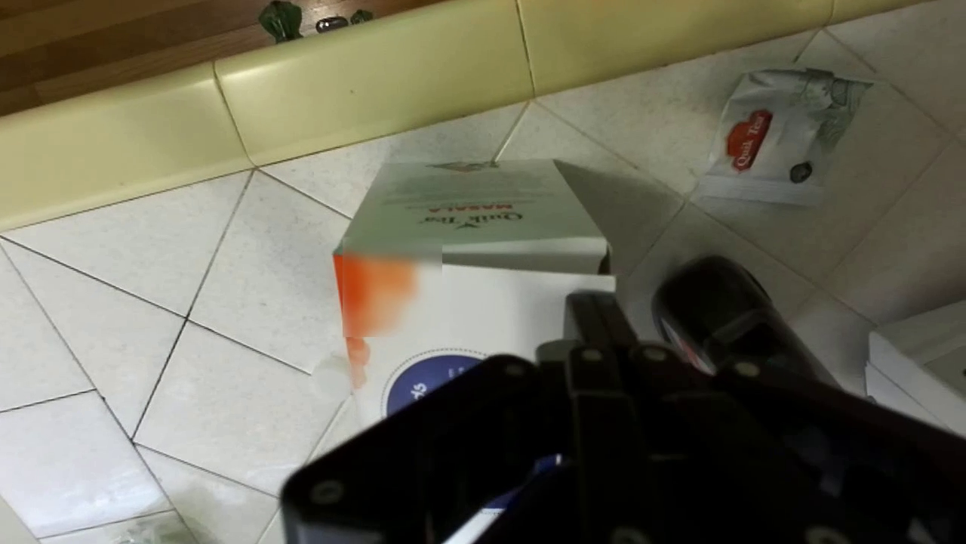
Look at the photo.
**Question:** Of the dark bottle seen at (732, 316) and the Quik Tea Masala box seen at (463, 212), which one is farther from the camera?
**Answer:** the dark bottle

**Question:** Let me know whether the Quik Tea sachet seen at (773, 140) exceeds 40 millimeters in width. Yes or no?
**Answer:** yes

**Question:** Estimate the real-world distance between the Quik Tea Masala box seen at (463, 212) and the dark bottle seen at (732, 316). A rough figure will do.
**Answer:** 147 millimeters

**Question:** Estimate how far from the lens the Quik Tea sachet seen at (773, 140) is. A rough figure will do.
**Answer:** 300 millimeters

